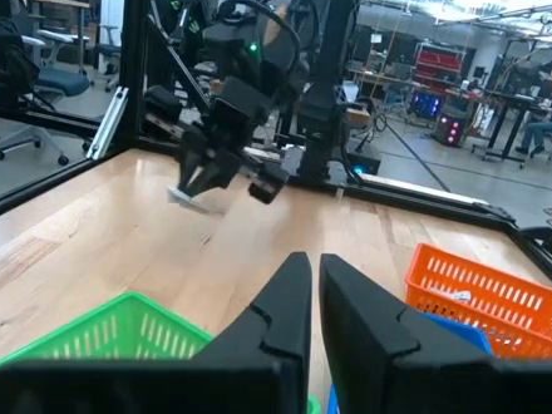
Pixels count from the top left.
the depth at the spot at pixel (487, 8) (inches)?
148.7 inches.

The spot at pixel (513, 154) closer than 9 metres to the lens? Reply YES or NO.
YES.

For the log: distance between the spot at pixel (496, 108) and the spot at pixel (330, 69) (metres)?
4.058 metres.

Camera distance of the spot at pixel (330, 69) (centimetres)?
66.6 centimetres.

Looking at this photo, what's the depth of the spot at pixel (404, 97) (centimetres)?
407.3 centimetres.

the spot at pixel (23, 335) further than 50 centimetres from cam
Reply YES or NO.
NO.

